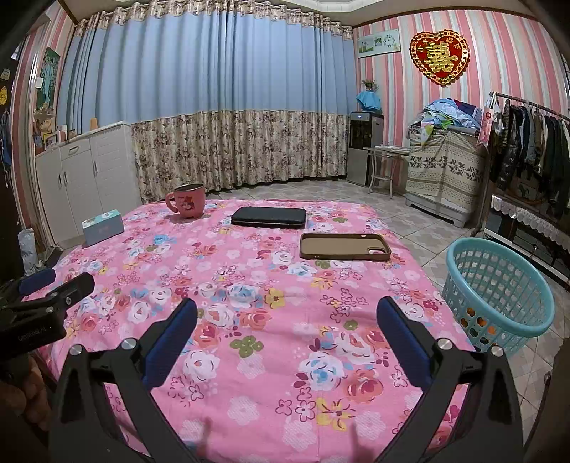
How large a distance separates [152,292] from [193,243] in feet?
0.481

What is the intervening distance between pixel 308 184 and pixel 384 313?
282.5 cm

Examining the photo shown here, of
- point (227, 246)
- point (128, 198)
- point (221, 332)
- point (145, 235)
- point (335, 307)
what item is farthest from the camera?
point (128, 198)

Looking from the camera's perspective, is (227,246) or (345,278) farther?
(227,246)

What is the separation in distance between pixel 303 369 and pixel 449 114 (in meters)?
2.270

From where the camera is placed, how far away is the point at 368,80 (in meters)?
2.395

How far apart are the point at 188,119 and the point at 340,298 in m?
2.439

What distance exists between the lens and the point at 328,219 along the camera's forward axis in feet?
1.520

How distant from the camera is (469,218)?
1.577 metres

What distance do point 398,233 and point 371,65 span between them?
2601 mm

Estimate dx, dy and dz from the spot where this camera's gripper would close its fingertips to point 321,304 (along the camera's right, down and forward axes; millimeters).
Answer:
(38, 41, 101)

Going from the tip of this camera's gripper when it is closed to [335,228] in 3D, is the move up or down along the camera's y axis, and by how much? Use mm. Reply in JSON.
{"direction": "up", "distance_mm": 48}

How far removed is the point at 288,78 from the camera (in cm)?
225.7

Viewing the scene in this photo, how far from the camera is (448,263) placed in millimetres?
261

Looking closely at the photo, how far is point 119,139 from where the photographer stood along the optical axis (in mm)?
1250

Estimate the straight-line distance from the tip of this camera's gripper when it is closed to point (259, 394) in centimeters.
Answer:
9.6

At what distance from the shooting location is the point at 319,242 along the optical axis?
0.372 meters

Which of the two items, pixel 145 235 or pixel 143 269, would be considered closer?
pixel 143 269

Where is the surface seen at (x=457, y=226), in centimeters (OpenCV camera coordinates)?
(161.5, -6.8, 160.7)

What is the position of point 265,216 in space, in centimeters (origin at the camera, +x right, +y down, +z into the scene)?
(-4.2, -3.6, 45.4)

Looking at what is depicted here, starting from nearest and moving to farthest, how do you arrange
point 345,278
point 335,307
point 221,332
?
1. point 221,332
2. point 335,307
3. point 345,278

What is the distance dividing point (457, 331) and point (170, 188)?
256.7 centimetres

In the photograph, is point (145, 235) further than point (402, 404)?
Yes

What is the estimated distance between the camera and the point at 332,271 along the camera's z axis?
30.3 cm

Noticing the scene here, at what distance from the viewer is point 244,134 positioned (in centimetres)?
235.9

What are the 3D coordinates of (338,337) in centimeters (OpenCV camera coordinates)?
(5.1, 10.1, 19.3)

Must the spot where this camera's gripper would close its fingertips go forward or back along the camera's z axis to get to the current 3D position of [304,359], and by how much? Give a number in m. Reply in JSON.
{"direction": "forward", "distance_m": 0.045}
